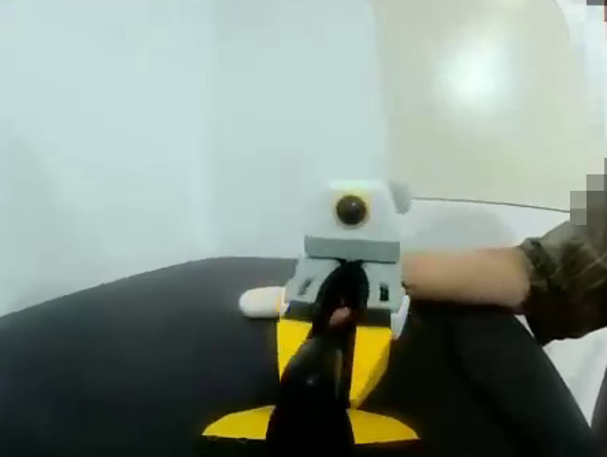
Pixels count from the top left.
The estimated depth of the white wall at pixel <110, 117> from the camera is 50.1 cm.
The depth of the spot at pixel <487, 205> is 55.1 cm.
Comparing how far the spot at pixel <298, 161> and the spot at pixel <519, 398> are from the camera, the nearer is the spot at pixel <519, 398>.
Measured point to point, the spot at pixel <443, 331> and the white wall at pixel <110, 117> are 70.5 cm apart.
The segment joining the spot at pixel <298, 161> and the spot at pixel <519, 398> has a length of 67.1 cm.
